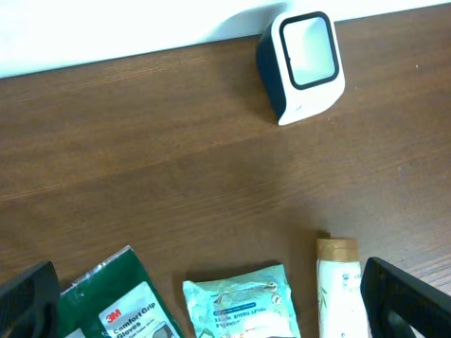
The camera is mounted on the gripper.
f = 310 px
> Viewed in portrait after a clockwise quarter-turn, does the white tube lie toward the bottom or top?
Bottom.
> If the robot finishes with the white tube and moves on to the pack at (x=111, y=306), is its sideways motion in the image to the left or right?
Left.
